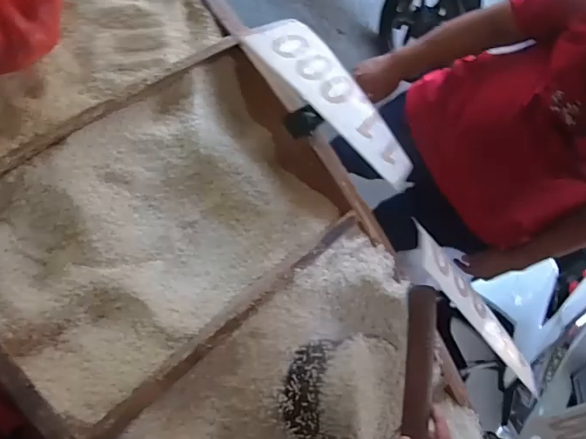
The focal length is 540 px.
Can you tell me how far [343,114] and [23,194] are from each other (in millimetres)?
355

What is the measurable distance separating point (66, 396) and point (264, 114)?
1.561 feet

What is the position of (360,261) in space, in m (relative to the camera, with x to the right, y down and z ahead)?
(0.094, 0.056, 0.738)

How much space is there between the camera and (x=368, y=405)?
58.9cm

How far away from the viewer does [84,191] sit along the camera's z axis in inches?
22.78

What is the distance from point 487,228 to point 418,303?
0.611 m

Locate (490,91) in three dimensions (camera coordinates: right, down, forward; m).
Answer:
(0.351, -0.235, 0.886)

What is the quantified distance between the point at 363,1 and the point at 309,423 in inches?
84.37

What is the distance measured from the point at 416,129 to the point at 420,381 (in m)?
0.627

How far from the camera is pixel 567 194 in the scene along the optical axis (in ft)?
2.877

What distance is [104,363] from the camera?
56.1 centimetres

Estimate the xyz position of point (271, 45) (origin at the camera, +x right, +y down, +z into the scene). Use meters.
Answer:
(-0.016, -0.184, 0.546)

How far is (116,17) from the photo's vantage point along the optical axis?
629 mm

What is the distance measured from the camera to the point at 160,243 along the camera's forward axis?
669 mm

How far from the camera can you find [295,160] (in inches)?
30.65

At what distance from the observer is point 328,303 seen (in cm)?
70.5

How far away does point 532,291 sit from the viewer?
50.61 inches

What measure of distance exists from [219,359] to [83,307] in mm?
170
